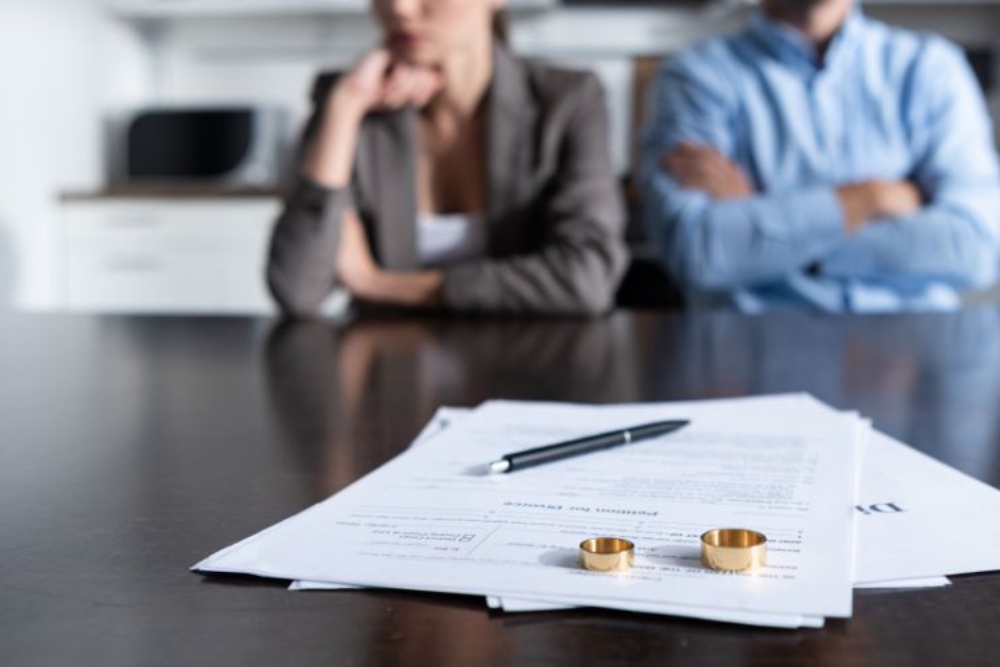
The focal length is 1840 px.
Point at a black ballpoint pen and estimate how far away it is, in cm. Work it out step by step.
Position in the image: (582, 445)
Edge pixels: (490, 466), (688, 422)
Size in pixels = √((688 − 490)² + (466 − 422)²) = 203 px
Real size ≈ 10.1 cm
Distance from the camera = focal length × real size ÷ size in pixels = 1840 × 10.1 ÷ 203 = 91.5 cm
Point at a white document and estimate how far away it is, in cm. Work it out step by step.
Position in the image: (591, 500)
Edge pixels: (196, 565), (853, 494)
Size in pixels = √((853 − 196)² + (565 − 494)²) = 661 px
Real size ≈ 28.7 cm
Distance from the camera = focal length × real size ÷ size in pixels = 1840 × 28.7 ÷ 661 = 79.9 cm
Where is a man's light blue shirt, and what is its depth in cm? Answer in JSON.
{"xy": [819, 156], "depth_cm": 226.4}
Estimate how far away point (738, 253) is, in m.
2.117
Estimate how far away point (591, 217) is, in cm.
205.0
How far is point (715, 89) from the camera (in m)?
2.282
